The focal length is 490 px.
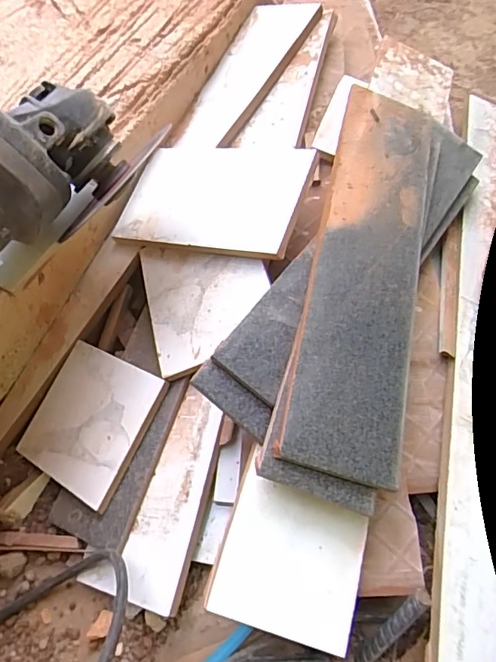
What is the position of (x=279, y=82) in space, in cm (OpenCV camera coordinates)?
(2.7, -21.4, 42.2)

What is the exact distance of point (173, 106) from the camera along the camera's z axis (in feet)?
1.333

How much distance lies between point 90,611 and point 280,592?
0.455ft

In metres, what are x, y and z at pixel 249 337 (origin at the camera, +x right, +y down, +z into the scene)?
(0.001, 0.004, 0.290)

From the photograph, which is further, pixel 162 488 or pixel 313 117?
pixel 313 117

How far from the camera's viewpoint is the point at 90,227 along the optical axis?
0.377 m

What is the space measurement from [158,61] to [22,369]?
27.1 centimetres

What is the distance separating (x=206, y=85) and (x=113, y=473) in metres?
0.339

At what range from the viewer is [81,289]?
39.1 cm

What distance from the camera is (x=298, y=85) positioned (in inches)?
16.43

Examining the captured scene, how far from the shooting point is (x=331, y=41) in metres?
0.449

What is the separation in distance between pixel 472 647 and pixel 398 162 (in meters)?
0.307

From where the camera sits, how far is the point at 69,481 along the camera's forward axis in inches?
12.91

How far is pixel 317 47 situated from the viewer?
0.424 m

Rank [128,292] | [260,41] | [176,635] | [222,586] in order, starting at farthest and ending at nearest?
[260,41], [128,292], [176,635], [222,586]

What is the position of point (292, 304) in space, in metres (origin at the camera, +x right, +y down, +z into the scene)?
(0.028, -0.016, 0.306)

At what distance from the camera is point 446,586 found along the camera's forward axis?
270 millimetres

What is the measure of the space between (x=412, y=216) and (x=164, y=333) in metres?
0.192

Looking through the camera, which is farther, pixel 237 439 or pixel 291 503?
pixel 237 439

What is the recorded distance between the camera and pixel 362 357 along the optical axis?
0.289 meters

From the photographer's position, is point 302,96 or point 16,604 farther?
point 302,96

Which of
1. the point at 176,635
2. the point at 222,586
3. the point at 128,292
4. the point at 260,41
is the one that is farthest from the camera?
the point at 260,41

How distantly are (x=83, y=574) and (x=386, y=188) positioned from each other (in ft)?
1.079
